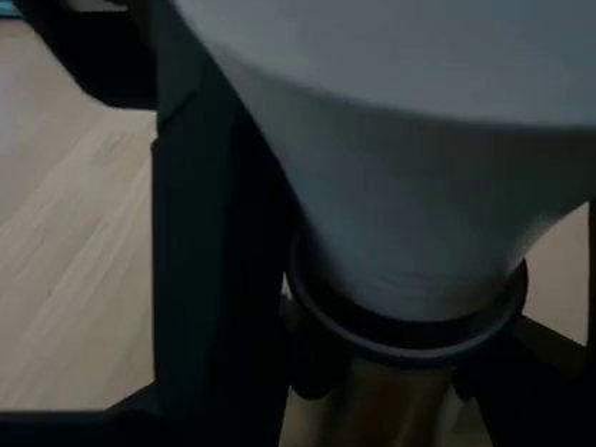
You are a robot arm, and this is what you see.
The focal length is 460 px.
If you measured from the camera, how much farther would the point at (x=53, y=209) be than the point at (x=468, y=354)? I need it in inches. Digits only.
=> 5.9
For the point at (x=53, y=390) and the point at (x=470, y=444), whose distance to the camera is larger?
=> point at (x=53, y=390)
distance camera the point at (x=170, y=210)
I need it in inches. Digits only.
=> 2.5
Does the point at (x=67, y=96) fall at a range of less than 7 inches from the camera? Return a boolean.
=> false
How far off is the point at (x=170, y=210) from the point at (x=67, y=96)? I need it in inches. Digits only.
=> 10.9
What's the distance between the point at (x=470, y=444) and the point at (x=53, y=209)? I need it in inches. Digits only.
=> 8.0
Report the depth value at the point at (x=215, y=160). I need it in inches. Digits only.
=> 2.4
